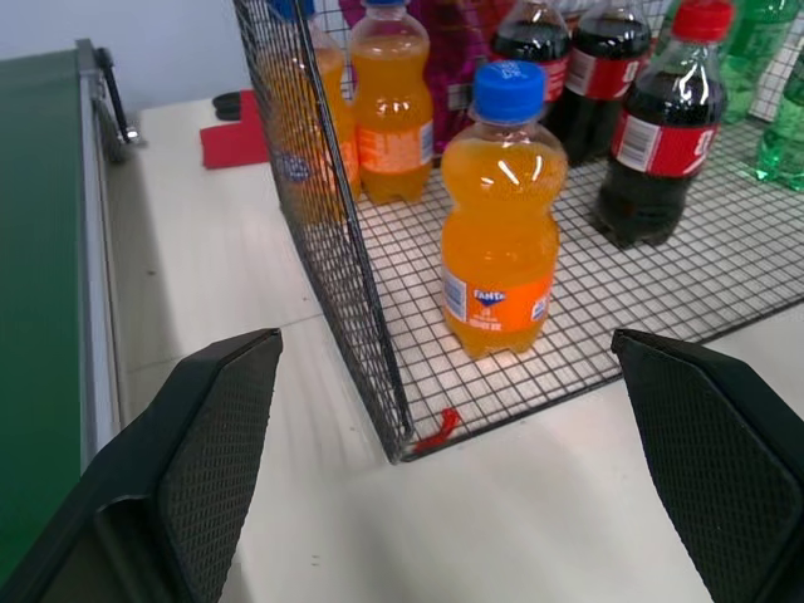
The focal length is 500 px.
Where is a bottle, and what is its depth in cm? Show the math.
Location: (499, 226)
Endpoints: (452, 210), (552, 211)
Size in pixels = √((552 − 452)² + (211 − 210)²) = 100 px
Physical size ≈ 4.9 cm
Distance = focal length × physical size ÷ size in pixels = 500 × 4.9 ÷ 100 = 24.5 cm
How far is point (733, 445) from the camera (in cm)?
6.7
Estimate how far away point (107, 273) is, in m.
0.266
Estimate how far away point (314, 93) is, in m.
0.173
